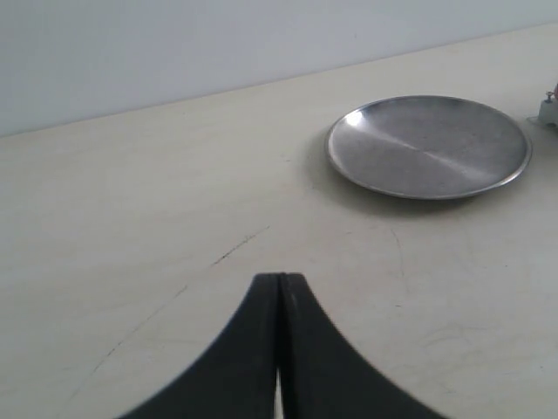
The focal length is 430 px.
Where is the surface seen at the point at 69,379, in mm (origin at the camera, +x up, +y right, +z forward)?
(-131, -144, 301)

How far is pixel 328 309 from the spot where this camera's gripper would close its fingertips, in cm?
20.9

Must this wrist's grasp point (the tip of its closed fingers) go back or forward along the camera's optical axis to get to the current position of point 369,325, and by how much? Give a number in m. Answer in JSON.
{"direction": "forward", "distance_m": 0.183}

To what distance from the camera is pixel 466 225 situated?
1.201 feet

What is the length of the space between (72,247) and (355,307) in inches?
10.73

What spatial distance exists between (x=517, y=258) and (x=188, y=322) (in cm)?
25.5

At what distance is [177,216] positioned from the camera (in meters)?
0.430

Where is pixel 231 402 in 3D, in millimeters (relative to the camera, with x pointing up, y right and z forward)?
(-30, -6, 61)

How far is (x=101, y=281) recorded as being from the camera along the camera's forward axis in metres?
0.371

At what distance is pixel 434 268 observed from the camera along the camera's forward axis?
1.097 ft

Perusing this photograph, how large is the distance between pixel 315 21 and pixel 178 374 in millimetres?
516

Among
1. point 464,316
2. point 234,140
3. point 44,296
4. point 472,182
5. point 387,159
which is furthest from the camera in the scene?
point 234,140

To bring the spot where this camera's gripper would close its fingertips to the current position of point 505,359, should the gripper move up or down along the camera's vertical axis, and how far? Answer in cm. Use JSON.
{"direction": "down", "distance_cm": 7.3}

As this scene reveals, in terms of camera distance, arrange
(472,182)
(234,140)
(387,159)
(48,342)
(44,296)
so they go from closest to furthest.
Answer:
(48,342), (44,296), (472,182), (387,159), (234,140)

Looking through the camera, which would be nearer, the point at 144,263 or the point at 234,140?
the point at 144,263

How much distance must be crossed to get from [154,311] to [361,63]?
0.505 meters

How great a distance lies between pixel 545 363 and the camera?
10.42 inches

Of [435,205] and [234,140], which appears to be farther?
[234,140]

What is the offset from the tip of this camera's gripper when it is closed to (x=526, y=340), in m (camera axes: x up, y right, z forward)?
(-0.065, 0.158, 0.158)

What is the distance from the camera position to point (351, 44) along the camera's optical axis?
0.662 m

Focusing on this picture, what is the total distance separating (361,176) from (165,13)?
360 mm

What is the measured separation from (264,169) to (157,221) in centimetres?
12.7

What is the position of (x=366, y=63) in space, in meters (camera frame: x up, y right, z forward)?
(0.199, 0.140, 0.677)

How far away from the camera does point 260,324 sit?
8.7 centimetres

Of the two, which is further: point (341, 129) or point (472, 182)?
point (341, 129)

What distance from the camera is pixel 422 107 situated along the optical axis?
0.515m

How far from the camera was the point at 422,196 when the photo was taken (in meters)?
0.385
